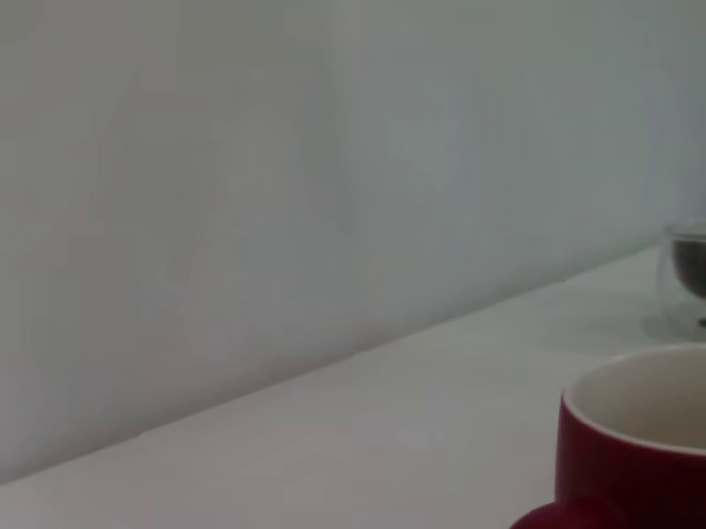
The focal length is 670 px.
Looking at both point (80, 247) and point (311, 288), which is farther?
point (311, 288)

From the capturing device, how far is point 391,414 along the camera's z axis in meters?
0.454

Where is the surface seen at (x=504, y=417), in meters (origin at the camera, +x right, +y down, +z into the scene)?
(0.095, 0.096, 0.426)

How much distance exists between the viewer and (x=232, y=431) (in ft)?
1.525

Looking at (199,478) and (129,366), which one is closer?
(199,478)

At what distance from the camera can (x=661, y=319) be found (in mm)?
563

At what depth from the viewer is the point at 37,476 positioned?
0.437 m

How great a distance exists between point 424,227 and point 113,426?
311 mm

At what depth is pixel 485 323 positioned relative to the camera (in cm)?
62.1

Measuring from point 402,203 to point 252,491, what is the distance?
0.302 meters

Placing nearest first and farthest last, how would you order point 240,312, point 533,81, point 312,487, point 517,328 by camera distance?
1. point 312,487
2. point 240,312
3. point 517,328
4. point 533,81

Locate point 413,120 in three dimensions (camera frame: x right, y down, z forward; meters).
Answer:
(0.053, -0.127, 0.597)

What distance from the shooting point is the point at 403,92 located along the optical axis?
1.929 feet

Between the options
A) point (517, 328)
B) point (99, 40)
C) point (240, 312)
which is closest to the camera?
point (99, 40)

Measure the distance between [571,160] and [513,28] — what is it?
157mm

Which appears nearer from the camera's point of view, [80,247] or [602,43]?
[80,247]

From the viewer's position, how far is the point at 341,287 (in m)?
0.571

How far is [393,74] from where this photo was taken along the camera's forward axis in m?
0.579

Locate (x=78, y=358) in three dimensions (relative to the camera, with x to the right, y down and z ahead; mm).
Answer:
(-181, 62, 447)

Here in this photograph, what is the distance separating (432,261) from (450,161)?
0.094 meters

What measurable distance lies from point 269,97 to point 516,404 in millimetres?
282

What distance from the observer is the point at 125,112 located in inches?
17.51

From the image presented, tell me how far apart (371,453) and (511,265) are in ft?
1.128
